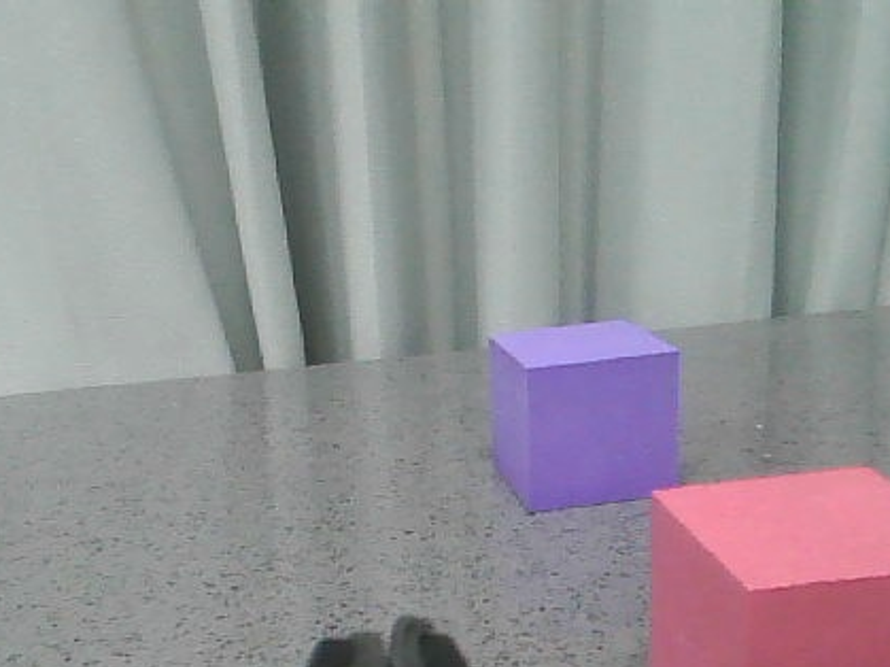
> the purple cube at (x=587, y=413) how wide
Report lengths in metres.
0.075 metres.
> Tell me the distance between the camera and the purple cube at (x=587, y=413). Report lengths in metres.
0.401 metres.
